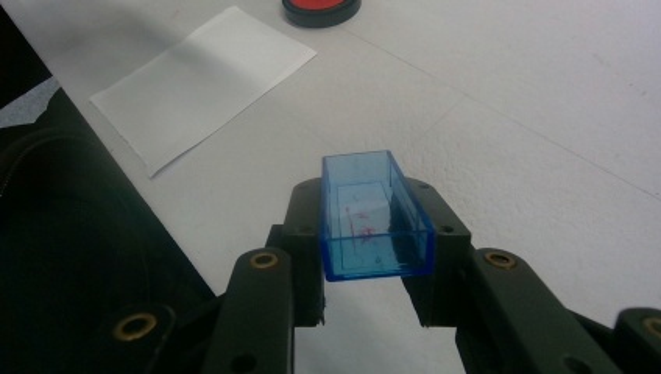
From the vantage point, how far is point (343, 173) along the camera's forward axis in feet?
0.453

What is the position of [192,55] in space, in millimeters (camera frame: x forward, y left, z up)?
(283, 115, 110)

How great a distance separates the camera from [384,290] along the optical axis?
170 millimetres

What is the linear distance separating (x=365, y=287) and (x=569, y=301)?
0.095 m

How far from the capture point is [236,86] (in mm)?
257

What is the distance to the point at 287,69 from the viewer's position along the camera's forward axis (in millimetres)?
261

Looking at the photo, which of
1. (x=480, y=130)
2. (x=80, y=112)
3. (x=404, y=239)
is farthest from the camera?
(x=80, y=112)

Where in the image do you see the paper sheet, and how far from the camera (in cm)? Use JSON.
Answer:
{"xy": [208, 77], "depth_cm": 26.6}

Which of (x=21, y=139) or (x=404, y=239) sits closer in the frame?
(x=404, y=239)

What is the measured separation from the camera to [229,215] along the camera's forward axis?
20.2cm

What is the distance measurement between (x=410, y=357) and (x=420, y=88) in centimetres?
17.0

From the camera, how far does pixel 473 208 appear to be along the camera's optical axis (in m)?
0.186

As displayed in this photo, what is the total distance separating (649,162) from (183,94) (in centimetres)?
30.5

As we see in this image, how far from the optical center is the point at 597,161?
192 millimetres

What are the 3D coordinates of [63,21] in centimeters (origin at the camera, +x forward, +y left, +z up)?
(33.2, 26.3, 16.3)

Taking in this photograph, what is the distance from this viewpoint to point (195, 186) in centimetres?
21.5

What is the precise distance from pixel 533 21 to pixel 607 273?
0.646ft

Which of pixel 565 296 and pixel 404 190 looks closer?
pixel 404 190
